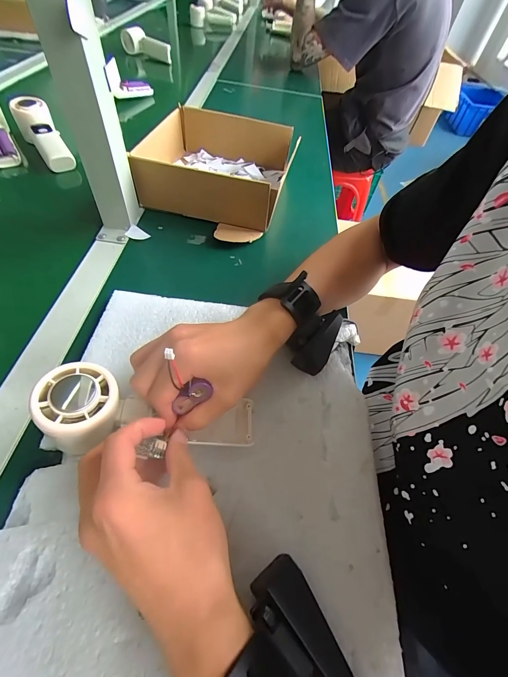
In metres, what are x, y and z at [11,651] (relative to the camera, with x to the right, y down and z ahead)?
(-0.144, 0.185, 0.181)

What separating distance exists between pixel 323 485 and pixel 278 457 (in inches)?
1.69

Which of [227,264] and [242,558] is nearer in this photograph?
[242,558]

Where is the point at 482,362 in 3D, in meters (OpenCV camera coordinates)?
(0.158, 0.017, 0.210)

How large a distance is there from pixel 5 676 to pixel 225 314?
29.8 cm

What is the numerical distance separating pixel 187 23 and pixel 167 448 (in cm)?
176.5

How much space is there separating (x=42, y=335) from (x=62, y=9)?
284 mm

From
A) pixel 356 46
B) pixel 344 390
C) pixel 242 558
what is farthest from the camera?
pixel 356 46

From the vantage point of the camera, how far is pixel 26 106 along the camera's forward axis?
1.694 feet

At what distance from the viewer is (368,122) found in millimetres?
1060

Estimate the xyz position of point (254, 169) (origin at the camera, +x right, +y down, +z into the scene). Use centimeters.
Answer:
(0.0, -29.3, 52.9)

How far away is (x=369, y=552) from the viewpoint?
0.746 ft

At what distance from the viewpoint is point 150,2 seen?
4.817 feet

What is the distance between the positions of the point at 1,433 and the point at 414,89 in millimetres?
1369

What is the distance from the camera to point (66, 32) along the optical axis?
0.264 meters

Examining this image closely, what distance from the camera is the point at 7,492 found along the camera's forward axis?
0.784 feet

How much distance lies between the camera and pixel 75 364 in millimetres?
233

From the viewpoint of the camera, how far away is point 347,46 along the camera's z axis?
0.883 m

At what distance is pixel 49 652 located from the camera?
7.20 inches

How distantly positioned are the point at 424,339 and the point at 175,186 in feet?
1.200

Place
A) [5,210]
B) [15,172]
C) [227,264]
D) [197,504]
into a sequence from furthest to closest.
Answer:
[15,172]
[5,210]
[227,264]
[197,504]

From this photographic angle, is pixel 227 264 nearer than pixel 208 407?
No

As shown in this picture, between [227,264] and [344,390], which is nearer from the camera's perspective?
[344,390]
